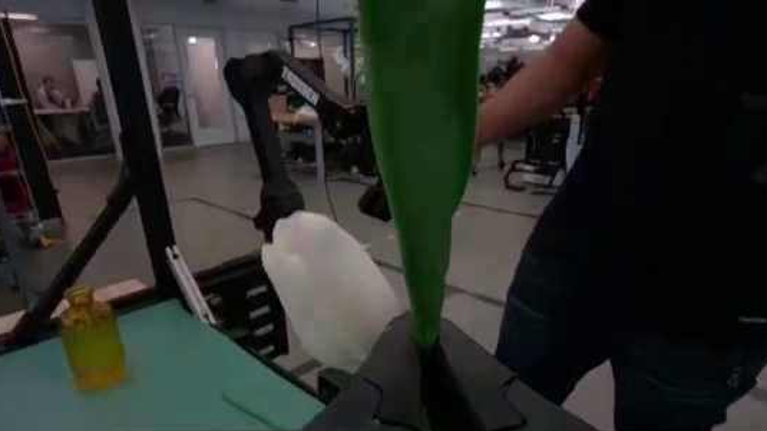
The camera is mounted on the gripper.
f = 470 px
Of the two upright gridlines in a rule-of-thirds overlay, which one, right or left, is more distant from the yellow vase? Answer: Right
Would someone who claims the yellow vase lies left of the image centre be mistaken? Answer: No
